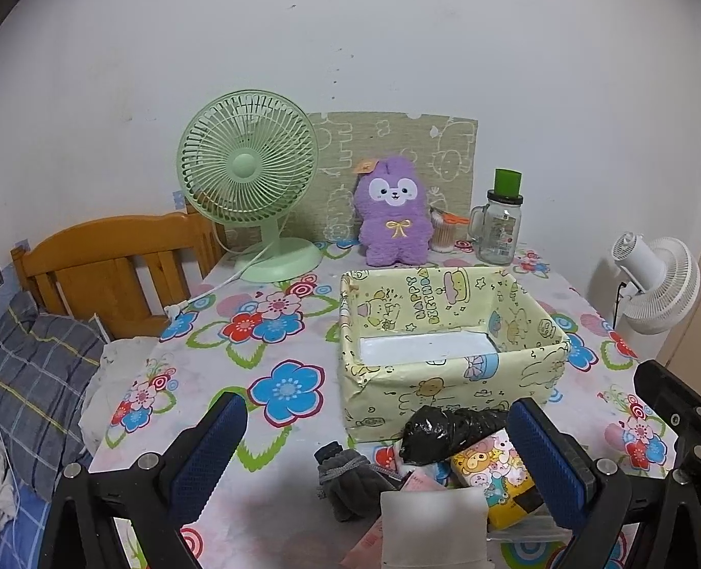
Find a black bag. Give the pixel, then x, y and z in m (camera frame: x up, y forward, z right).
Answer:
(442, 434), at (-0.109, 0.202, 0.066)

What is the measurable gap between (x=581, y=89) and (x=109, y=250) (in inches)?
49.85

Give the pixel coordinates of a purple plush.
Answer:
[395, 208]

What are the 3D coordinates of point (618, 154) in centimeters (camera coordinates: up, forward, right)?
(37.3, 55.8, 70.6)

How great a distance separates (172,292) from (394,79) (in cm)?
72.1

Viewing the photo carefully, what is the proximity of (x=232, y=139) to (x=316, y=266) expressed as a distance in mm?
284

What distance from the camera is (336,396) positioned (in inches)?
12.32

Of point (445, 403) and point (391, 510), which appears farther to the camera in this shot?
point (445, 403)

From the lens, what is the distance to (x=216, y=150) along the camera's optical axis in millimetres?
394

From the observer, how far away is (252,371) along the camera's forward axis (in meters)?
0.349

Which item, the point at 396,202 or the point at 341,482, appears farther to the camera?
the point at 396,202

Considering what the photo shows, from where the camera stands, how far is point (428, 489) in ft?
0.624

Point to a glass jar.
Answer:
(499, 226)

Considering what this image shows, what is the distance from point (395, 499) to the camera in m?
0.172

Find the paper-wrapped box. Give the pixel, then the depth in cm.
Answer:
(449, 382), 21.5 cm

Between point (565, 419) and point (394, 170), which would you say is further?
point (394, 170)

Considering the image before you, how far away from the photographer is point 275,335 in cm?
40.8

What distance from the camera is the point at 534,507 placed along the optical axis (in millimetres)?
150

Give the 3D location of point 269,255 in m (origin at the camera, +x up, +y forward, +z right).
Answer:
(0.055, 0.580, -0.153)

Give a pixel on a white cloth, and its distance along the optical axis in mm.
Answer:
(432, 545), 142 mm

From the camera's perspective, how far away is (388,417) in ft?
0.768

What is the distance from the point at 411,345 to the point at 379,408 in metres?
0.146

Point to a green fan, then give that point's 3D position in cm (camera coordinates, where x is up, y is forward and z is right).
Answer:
[248,173], at (15.8, 40.9, -14.6)
